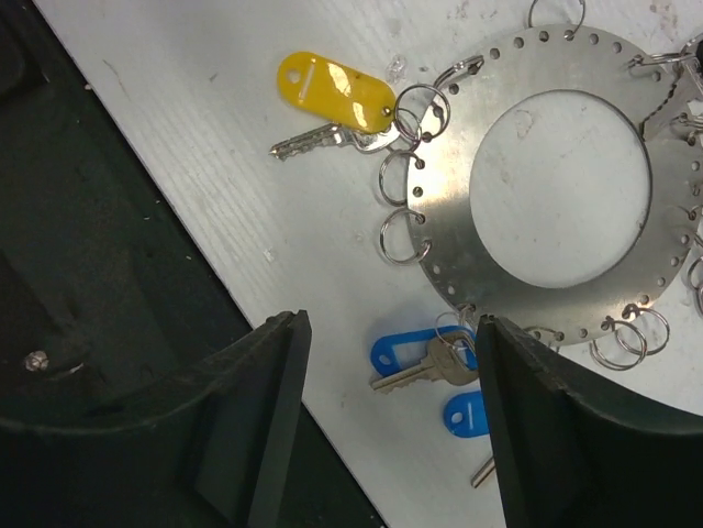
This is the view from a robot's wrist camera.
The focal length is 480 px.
Q1. Suppose the frame gets spun around a half turn. Would the blue-tagged key @ (464, 411) then be to the right or left of the yellow-tagged key @ (331, 90)?
A1. Left

Q2. Splitting the image with a vertical line between the yellow-tagged key @ (331, 90) and the blue-tagged key @ (464, 411), is the yellow-tagged key @ (331, 90) in the right or left part?
A2. Left

